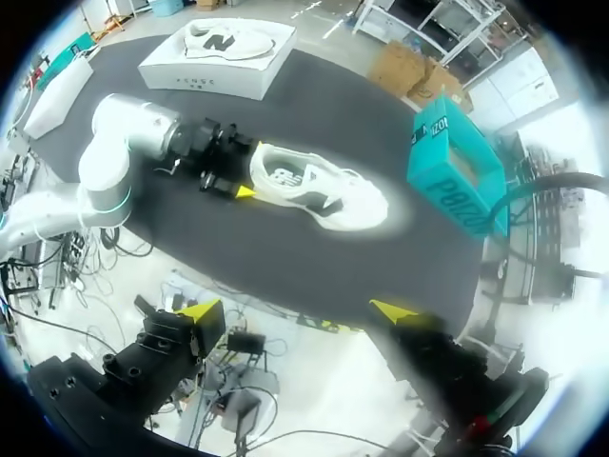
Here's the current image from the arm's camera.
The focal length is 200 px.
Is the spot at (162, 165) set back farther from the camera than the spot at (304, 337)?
no
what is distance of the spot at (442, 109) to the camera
35.9 centimetres
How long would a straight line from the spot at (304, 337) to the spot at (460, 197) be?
109.8 centimetres
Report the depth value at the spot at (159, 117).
24.5 centimetres
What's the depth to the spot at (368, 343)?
120.8 centimetres
